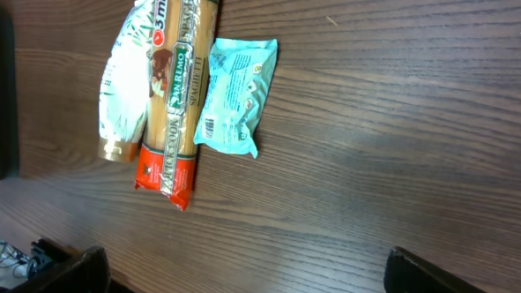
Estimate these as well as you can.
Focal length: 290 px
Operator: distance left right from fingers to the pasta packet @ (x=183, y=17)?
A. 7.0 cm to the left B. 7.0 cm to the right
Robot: A.
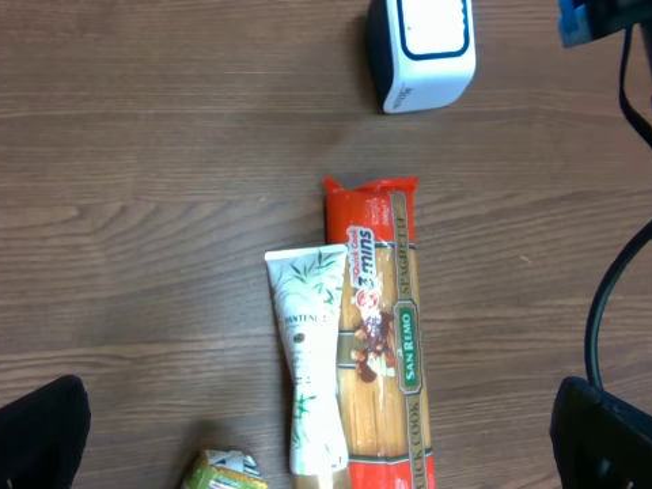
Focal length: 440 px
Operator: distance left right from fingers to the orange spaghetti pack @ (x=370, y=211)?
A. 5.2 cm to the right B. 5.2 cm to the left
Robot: A.
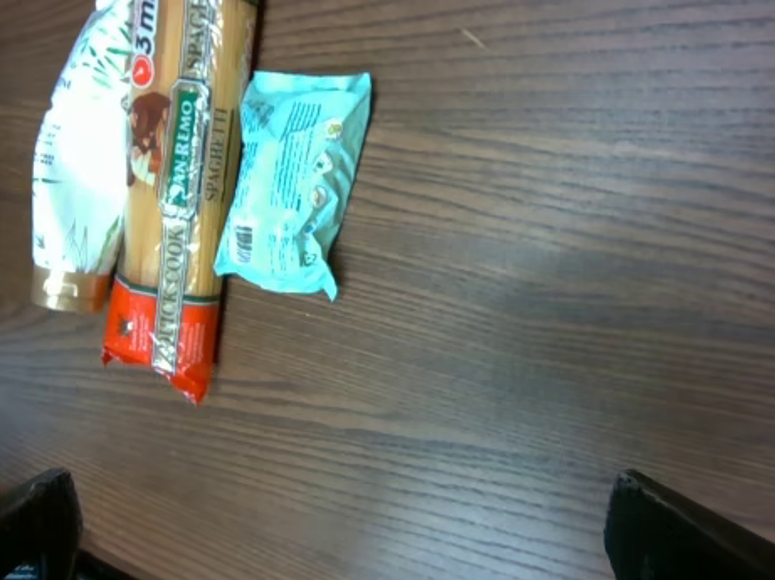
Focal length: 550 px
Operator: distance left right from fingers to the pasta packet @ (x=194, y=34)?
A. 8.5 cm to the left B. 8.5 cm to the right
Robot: A.
